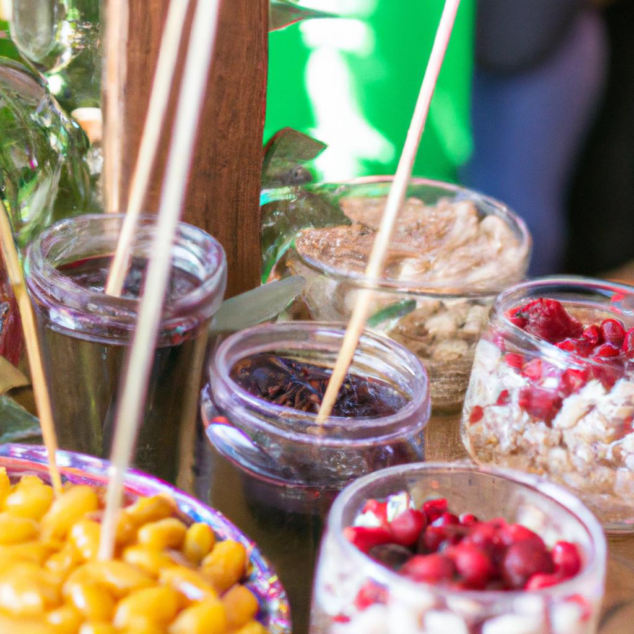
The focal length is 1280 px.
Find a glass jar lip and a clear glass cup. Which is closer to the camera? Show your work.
Glass jar lip: at (503, 473), depth ≈ 38.8 cm
Clear glass cup: at (110, 329), depth ≈ 44.5 cm
Depths: 38.8 < 44.5
Closer: glass jar lip
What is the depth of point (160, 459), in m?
0.476
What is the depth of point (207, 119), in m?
0.525
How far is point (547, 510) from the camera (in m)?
0.379
